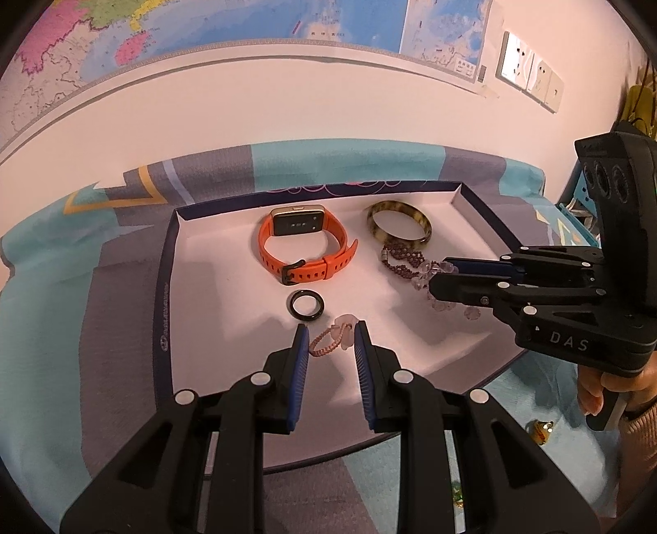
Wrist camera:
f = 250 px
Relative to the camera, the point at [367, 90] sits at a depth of nine inches.
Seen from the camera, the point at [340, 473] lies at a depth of four inches.
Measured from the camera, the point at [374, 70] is eight inches away.
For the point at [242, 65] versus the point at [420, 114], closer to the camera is the point at [242, 65].
